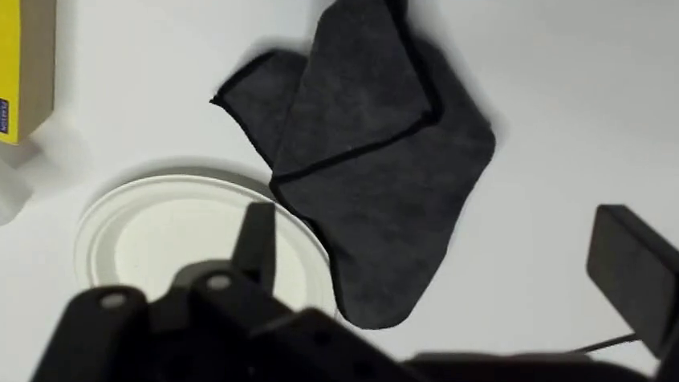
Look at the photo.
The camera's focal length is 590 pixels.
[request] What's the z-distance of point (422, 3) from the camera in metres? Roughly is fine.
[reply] 0.36
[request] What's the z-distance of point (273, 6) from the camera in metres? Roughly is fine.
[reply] 0.37
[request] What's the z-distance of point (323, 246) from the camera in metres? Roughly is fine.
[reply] 0.45
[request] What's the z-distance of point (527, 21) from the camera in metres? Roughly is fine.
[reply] 0.36
